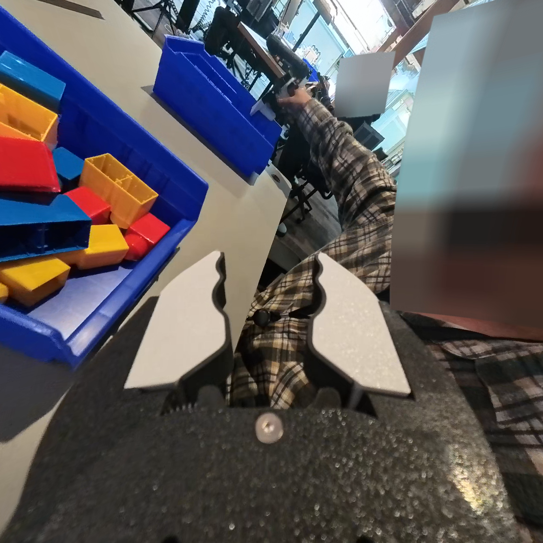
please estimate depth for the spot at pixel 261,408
approx. 5.3 centimetres
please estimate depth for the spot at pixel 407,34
approx. 284.1 centimetres
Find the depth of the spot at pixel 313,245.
approx. 253.8 centimetres
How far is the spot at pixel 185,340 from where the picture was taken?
approx. 7.3 centimetres
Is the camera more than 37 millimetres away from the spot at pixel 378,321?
yes
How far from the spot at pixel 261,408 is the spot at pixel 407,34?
approx. 442.2 centimetres
